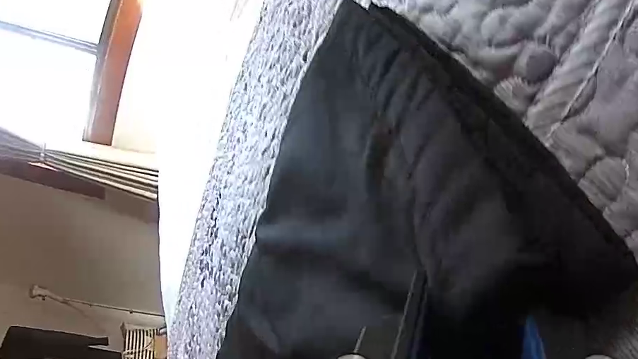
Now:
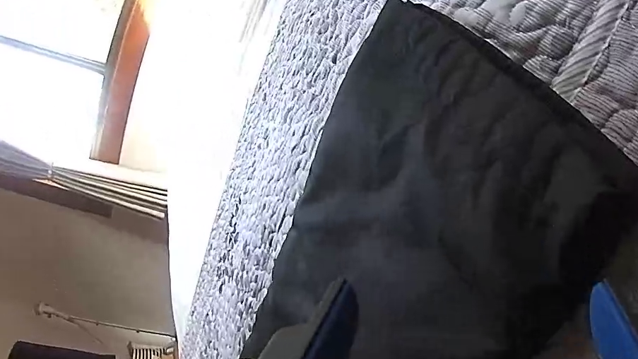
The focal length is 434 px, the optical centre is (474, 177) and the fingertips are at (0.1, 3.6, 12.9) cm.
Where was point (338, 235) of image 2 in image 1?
[290, 263]
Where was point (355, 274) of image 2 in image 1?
[308, 311]
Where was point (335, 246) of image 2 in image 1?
[287, 273]
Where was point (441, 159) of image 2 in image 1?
[384, 190]
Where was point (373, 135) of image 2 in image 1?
[323, 155]
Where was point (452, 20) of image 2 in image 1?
[417, 27]
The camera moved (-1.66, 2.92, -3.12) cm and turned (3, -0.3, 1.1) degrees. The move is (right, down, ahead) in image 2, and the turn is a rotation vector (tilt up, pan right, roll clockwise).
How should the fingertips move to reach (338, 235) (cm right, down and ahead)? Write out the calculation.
In image 1: (290, 263)
Lens distortion: too large to triangulate
Estimated depth ≈ 25.5 cm
Right of the camera ≈ -8.3 cm
Down from the camera ≈ 3.6 cm
Offset = (right, down, depth) - fingertips = (-8.3, 3.6, 25.5) - (0.1, 3.6, 12.9) = (-8.4, 0.0, 12.6) cm
Between the fingers? no
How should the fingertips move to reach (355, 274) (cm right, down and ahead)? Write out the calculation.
In image 1: (308, 311)
Lens distortion: too large to triangulate
Estimated depth ≈ 23.3 cm
Right of the camera ≈ -6.7 cm
Down from the camera ≈ 5.4 cm
Offset = (right, down, depth) - fingertips = (-6.7, 5.4, 23.3) - (0.1, 3.6, 12.9) = (-6.8, 1.8, 10.4) cm
Between the fingers? no
